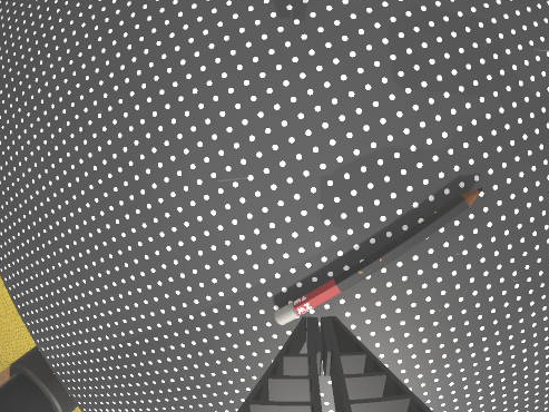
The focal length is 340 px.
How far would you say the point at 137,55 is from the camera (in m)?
0.193

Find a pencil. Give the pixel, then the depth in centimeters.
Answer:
[378,258], 18.4 centimeters

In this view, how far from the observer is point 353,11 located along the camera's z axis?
0.165 m

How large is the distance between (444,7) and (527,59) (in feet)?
0.202

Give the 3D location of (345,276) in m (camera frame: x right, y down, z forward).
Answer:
(0.041, 0.041, 0.191)

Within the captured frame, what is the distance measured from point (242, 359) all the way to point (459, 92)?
0.226 m

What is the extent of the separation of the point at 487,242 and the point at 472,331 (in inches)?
2.57

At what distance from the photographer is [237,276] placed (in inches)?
8.36

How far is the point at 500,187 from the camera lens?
0.560ft

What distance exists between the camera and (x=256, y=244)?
205mm

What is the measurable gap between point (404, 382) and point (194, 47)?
268mm

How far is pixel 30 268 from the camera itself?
0.253 m

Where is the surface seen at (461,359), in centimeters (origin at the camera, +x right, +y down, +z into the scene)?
(13.2, 11.1, 19.8)

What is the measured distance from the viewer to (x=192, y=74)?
0.621 feet

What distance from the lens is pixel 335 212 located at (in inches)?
7.56
